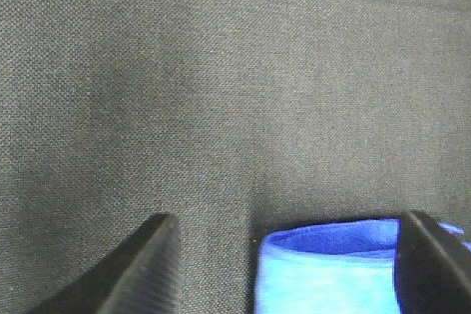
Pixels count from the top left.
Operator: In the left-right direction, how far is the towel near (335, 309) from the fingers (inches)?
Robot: 1.1 inches to the right
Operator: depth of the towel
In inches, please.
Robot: approx. 10.6 inches
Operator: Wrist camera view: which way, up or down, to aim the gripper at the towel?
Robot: down
